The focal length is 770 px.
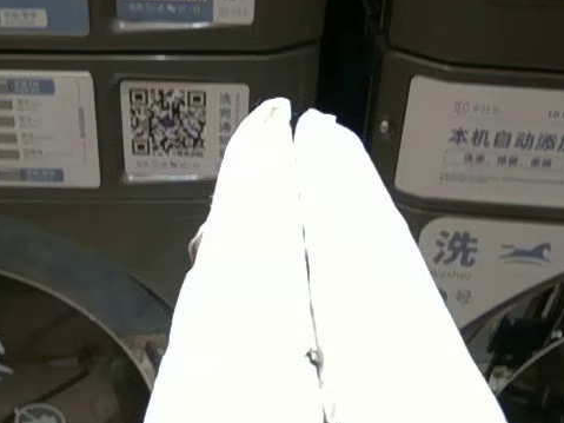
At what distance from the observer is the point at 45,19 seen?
1.792 feet

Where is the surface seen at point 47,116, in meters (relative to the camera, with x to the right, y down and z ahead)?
(-0.187, -0.076, 0.594)

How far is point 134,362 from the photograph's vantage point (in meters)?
0.774

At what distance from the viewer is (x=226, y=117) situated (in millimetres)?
612

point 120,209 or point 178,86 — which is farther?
point 120,209

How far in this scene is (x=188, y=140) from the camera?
62.3 centimetres

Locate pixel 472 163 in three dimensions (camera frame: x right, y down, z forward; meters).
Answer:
(0.151, -0.040, 0.636)

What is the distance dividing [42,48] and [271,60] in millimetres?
173

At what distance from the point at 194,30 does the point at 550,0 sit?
255 millimetres

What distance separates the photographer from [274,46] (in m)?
0.585

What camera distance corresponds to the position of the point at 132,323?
0.743m

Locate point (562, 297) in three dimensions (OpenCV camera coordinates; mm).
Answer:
(251, 77, 724)

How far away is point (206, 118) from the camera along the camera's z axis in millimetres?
612

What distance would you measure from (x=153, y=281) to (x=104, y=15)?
26.0 centimetres

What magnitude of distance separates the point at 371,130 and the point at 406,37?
89mm

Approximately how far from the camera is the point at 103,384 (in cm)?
79.6

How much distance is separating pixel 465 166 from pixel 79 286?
1.188 ft

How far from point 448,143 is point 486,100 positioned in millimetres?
46

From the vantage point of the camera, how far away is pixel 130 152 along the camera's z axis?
62.3cm
